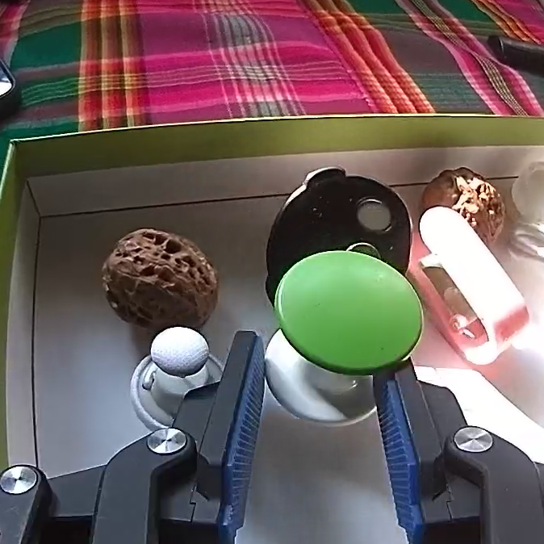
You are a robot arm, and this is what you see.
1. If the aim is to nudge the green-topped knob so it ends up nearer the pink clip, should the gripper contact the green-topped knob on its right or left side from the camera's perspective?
left
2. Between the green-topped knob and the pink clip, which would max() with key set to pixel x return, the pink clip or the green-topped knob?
the pink clip
